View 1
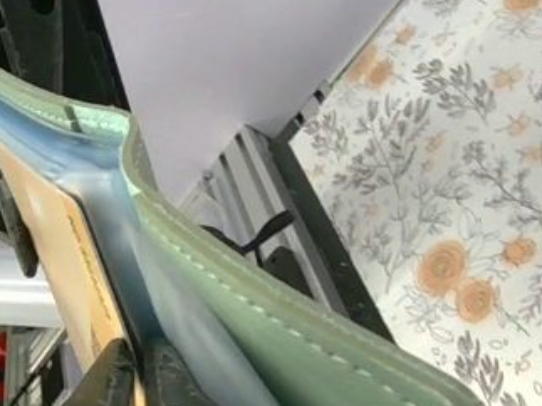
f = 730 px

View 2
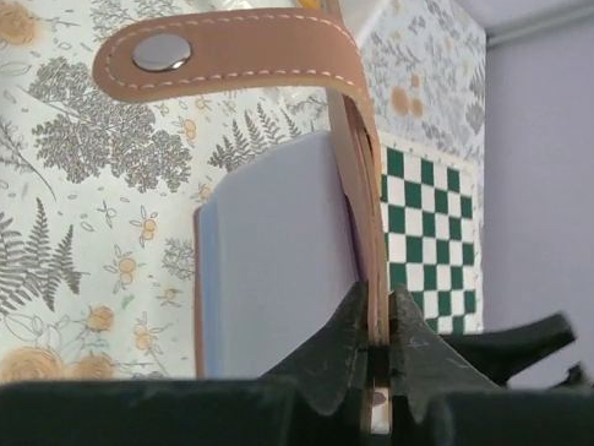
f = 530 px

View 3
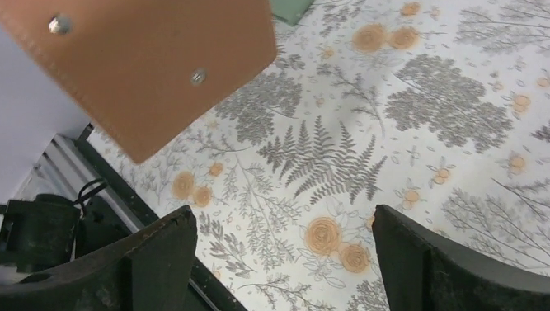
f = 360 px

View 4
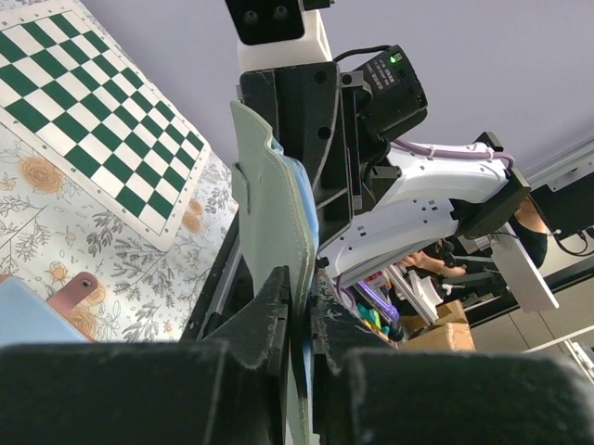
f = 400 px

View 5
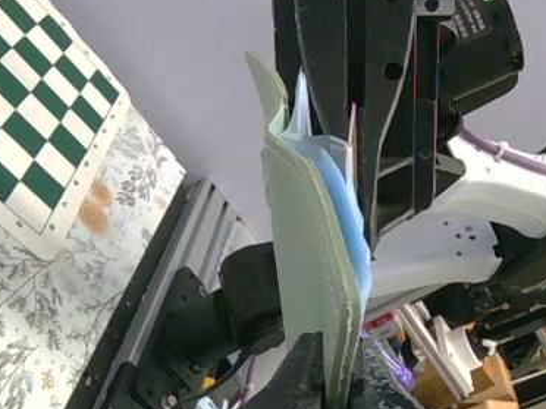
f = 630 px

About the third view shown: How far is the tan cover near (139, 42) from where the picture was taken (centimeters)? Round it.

16 centimetres.

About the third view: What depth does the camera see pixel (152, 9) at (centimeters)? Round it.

15 centimetres.

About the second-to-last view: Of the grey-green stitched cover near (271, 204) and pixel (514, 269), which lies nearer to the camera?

The grey-green stitched cover near (271, 204).

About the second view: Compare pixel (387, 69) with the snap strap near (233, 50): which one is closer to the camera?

The snap strap near (233, 50).

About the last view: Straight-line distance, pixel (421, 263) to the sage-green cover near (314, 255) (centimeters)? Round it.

45 centimetres.

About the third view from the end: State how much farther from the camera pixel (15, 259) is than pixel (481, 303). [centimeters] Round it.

30 centimetres.

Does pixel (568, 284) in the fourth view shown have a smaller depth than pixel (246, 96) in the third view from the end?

Nope.

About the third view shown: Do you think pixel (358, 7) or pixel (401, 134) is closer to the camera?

Pixel (401, 134).

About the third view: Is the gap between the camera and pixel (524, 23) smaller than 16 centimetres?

Nope.

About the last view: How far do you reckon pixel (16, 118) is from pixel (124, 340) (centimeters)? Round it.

22 centimetres.

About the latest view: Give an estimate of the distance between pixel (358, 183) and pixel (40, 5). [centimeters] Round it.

62 centimetres.

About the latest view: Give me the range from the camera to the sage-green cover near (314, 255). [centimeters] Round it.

13 centimetres.

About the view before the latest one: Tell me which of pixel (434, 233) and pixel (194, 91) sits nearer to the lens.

Pixel (434, 233).

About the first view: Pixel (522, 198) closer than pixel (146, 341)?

Nope.

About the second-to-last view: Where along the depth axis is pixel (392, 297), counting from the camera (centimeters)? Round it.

145 centimetres.

